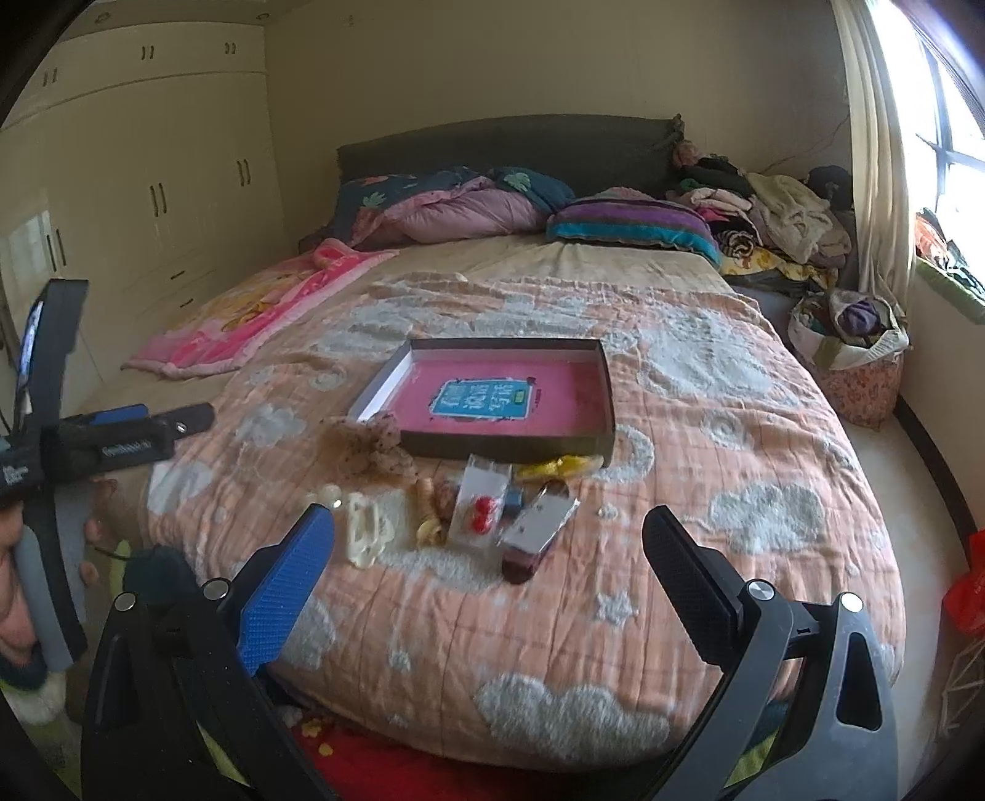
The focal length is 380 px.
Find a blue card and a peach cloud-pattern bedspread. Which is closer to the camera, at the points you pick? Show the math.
Blue card: at (500, 398), depth ≈ 49.3 cm
Peach cloud-pattern bedspread: at (569, 668), depth ≈ 22.7 cm
Comparison: 22.7 < 49.3
Closer to the camera: peach cloud-pattern bedspread
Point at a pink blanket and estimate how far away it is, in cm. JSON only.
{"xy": [220, 337], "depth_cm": 82.1}
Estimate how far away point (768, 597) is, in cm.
6.1
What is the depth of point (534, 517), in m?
0.324
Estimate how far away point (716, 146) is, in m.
1.547
